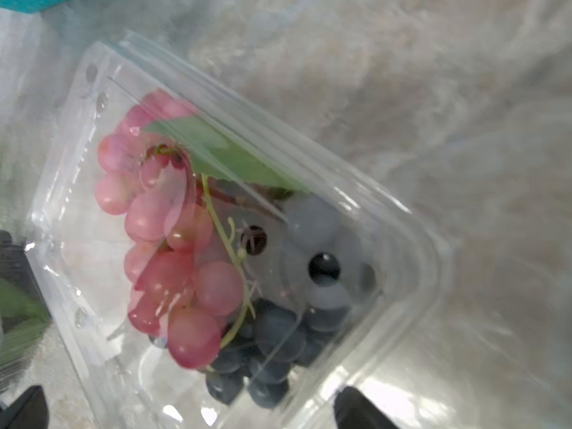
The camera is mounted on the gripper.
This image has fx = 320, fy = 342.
### Hey, which is nearer the camera, point <421, 400> or point <109, 250>?
Point <421, 400> is nearer.

### Hey, which is nearer the camera, point <397, 196> or point <181, 414>?
Point <397, 196> is nearer.

### How far away does point <261, 23> sit from the point where this was shot?
Point <261, 23> sits about 0.205 m away.

### How distant is point <261, 23> from point <250, 428>?
Best guess: 0.238 m.

